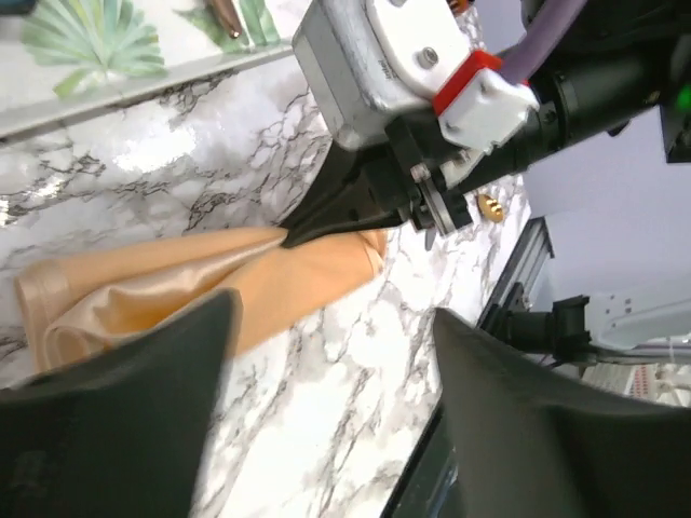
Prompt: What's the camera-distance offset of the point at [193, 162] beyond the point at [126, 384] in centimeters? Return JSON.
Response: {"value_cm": 18.0}

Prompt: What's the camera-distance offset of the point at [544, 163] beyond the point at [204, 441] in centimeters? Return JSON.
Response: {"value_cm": 64.6}

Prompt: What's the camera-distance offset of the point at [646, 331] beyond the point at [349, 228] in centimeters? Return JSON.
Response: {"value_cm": 21.6}

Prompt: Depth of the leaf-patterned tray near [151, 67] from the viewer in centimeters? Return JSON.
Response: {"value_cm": 24.0}

